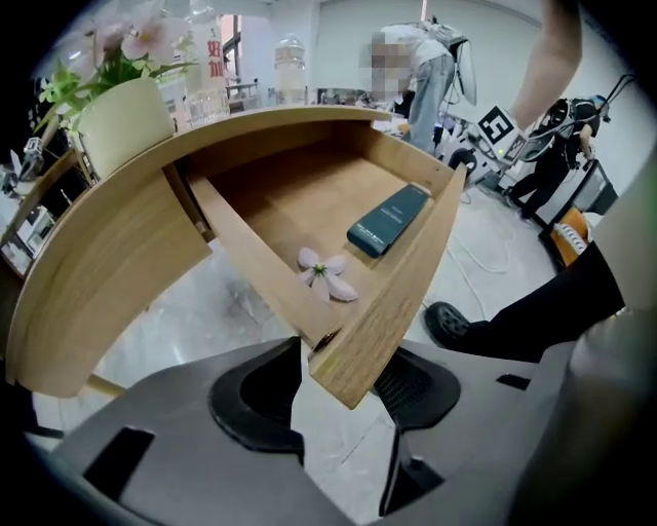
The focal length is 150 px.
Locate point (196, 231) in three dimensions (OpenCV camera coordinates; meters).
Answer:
(-0.155, -0.034, 0.142)

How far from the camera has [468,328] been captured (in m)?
0.334

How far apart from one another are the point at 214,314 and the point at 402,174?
0.661m

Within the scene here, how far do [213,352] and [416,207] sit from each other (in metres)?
0.612

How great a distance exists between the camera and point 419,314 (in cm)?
46.6

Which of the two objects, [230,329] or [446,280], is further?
[446,280]

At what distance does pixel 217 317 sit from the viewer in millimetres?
420

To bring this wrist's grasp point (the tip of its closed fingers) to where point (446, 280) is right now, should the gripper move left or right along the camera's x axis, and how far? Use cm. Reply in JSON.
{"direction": "right", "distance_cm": 44.9}

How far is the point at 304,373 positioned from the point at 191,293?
1.632ft

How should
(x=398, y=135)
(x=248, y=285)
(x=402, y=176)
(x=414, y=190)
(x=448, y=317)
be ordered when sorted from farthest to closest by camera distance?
1. (x=398, y=135)
2. (x=248, y=285)
3. (x=448, y=317)
4. (x=402, y=176)
5. (x=414, y=190)

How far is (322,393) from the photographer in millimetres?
325

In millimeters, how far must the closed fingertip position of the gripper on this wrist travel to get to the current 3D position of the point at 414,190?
237

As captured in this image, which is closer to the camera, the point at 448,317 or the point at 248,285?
the point at 448,317

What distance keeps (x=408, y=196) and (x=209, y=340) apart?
0.621m

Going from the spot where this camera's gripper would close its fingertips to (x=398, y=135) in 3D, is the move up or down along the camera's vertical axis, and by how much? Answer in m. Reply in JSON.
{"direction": "up", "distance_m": 1.487}

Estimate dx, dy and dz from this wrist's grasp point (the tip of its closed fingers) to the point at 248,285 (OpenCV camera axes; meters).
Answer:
(-0.299, 0.028, 0.388)

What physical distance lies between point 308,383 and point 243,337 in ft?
0.748

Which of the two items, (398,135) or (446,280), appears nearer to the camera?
(446,280)

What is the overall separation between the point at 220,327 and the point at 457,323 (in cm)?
71.9

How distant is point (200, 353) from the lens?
1.139 ft

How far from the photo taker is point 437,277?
1.810 feet

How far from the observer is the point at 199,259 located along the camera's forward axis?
6.29 inches

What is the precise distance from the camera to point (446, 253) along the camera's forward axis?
0.633 m

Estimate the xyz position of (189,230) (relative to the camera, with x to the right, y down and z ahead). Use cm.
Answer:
(-15.6, -3.4, 13.2)

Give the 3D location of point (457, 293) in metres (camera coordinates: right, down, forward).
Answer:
(0.494, 0.126, 0.514)

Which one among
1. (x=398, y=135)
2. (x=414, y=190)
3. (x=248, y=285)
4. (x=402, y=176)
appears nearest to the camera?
(x=414, y=190)

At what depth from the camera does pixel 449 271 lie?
0.573m
